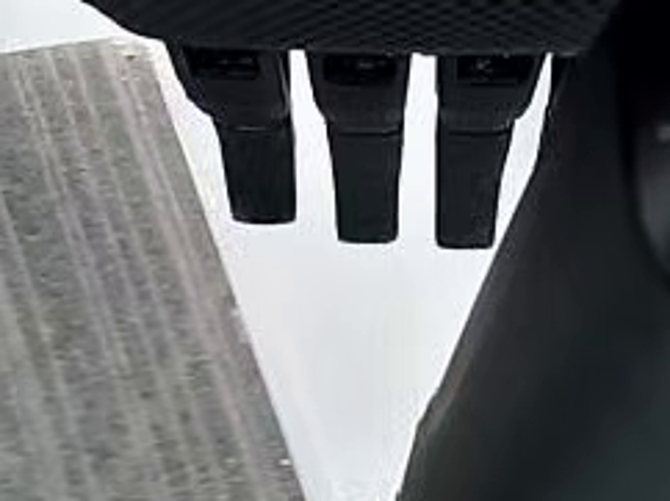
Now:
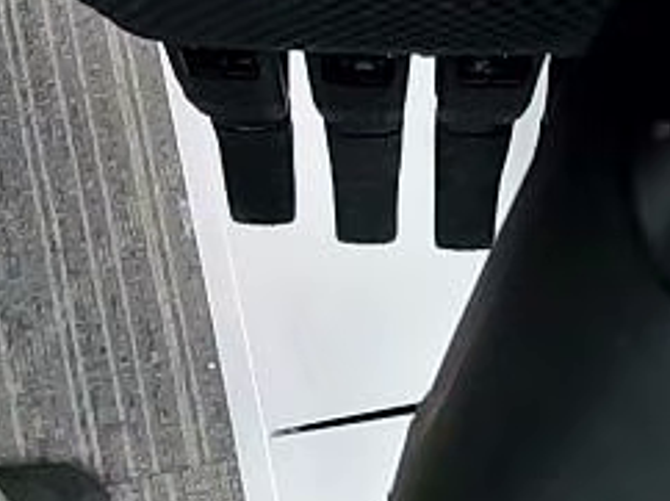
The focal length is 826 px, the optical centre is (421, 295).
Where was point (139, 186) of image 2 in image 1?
[193, 303]
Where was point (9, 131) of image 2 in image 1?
[68, 273]
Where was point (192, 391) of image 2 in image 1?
[270, 490]
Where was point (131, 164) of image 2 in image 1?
[183, 284]
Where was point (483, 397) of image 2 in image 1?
on the gripper
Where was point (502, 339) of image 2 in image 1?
on the gripper
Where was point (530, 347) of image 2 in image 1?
on the gripper
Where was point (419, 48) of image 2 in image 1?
on the gripper
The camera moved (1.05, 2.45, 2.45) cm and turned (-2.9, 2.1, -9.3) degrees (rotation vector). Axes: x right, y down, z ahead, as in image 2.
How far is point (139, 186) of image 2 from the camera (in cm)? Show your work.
Match in image 1: (193, 303)
Lens distortion: small
Corrected for the turn = (193, 303) rotated by (2.9, -2.1, 9.3) degrees = (165, 221)
Parallax in y = 221 - 186 = 35 px
Pixels from centre = 221 - 295 = -74 px
Depth = (focal length * move down - pixels from centre * move ahead) / parallax = (826 * 2.45 - (-74) * 2.45) / 35 = (2023.7 - (-181.3)) / 35 = 2205 / 35 = 63.0 cm
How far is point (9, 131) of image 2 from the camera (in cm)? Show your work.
Match in image 1: (68, 273)
Lens distortion: small
Corrected for the turn = (68, 273) rotated by (2.9, -2.1, 9.3) degrees = (42, 170)
Parallax in y = 170 - 131 = 39 px
Pixels from centre = 170 - 295 = -125 px
Depth = (focal length * move down - pixels from centre * move ahead) / parallax = (826 * 2.45 - (-125) * 2.45) / 39 = (2023.7 - (-306.25)) / 39 = 2329.95 / 39 = 59.7 cm
